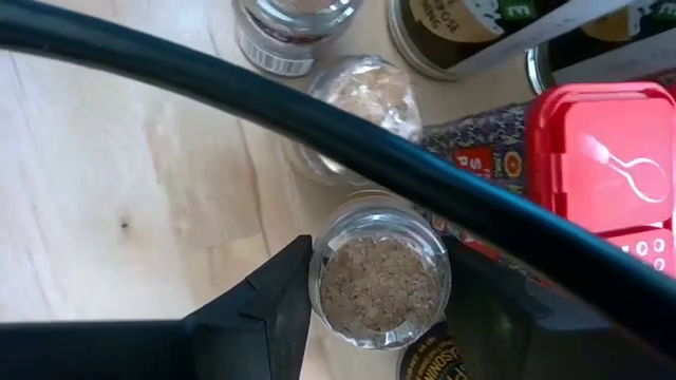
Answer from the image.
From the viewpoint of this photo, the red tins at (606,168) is 8.8cm away.
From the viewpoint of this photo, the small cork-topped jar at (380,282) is 8.6cm away.
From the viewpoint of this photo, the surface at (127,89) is 16.9cm away.
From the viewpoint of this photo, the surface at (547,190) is 8.7cm away.
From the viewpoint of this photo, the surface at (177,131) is 17.6cm away.
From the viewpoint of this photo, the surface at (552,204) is 8.6cm away.
